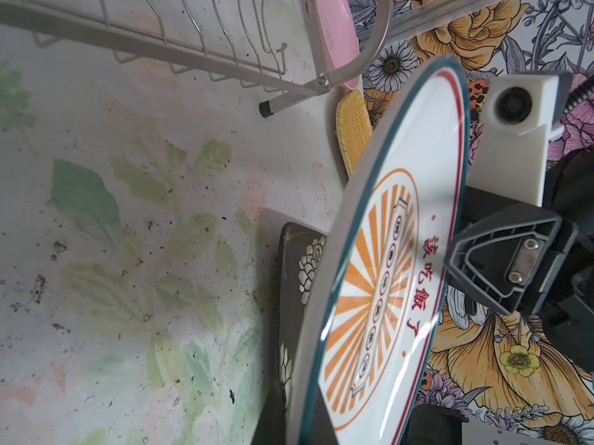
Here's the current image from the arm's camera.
Order the plate at (378, 294) and the surface at (352, 232) by distance to the camera: which is closest? Reply in plain English.
=> The surface at (352, 232) is nearer.
distance camera the surface at (127, 231)
No need to be exact. Reply in plain English.
=> 20 centimeters from the camera.
What distance is the surface at (492, 438) from the camera at? No need to be exact. Reply in plain English.
=> 37 centimeters from the camera.
